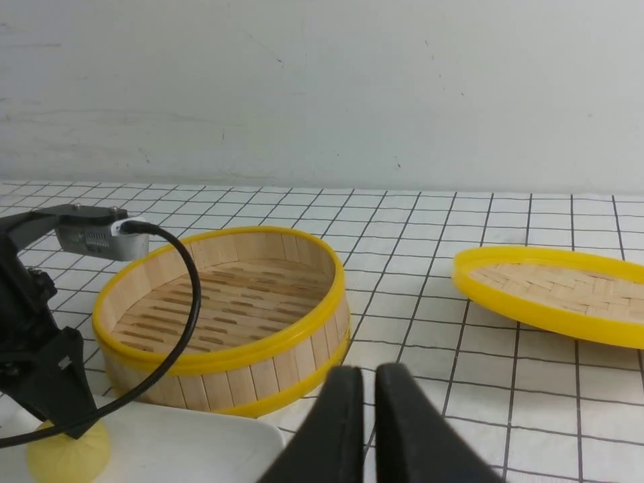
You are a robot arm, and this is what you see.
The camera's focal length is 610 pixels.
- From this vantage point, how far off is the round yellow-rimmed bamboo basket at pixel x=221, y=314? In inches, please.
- Roughly 22.1 inches from the viewpoint.
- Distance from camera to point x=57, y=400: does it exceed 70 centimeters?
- no
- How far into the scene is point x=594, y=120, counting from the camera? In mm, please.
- It's roughly 752 millimeters from the lens.
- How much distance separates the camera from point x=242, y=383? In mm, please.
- Depth: 479 millimeters.
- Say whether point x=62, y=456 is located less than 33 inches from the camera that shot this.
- yes
